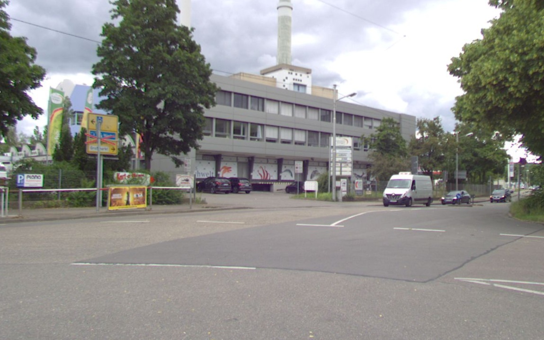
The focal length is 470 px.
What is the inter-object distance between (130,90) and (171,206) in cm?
635

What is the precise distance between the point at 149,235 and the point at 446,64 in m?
22.1

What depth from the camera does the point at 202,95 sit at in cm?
2632

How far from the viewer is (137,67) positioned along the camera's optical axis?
24726 millimetres

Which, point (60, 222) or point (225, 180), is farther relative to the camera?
point (225, 180)

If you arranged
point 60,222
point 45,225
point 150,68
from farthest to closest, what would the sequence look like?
point 150,68 → point 60,222 → point 45,225

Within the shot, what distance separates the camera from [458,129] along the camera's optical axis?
74.0 meters

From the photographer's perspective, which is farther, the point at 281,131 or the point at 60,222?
the point at 281,131

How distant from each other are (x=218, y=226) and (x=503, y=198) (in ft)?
163

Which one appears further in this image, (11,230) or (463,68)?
(463,68)

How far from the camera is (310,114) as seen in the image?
6245 cm

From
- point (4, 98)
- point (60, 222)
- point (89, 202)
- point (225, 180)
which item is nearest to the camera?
point (60, 222)

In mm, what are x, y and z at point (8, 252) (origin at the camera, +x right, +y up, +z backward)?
(-4792, -1450, -9019)

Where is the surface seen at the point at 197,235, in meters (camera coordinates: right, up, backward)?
(-1.81, -1.55, -11.86)

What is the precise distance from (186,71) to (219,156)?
3104 centimetres

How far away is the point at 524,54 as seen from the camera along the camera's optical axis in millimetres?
15322

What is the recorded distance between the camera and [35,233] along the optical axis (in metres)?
12.1

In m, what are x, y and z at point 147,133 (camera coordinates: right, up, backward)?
(-6.89, 2.01, -26.70)

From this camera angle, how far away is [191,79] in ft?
81.3

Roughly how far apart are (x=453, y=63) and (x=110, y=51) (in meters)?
19.4

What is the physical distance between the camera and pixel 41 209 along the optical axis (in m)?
20.3

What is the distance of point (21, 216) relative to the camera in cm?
1595

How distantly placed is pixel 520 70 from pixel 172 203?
17.5 m
